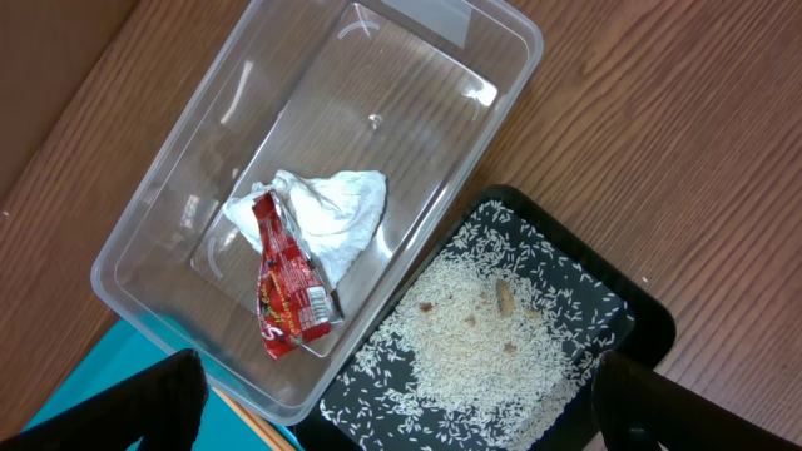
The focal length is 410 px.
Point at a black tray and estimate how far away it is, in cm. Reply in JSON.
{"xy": [647, 331], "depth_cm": 32.8}
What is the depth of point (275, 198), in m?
0.318
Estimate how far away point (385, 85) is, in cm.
36.6
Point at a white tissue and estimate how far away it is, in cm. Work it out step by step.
Location: (335, 204)
Edges: (256, 183), (371, 237)
Apparent span = sqrt((371 - 256)^2 + (237 - 183)^2) = 127 px
Physical span ≈ 11.3 cm
Depth = focal length * physical span / apparent span = 410 * 11.3 / 127 = 36.5 cm
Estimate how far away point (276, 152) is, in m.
0.376
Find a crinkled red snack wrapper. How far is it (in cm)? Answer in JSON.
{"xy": [296, 311], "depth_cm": 34.2}
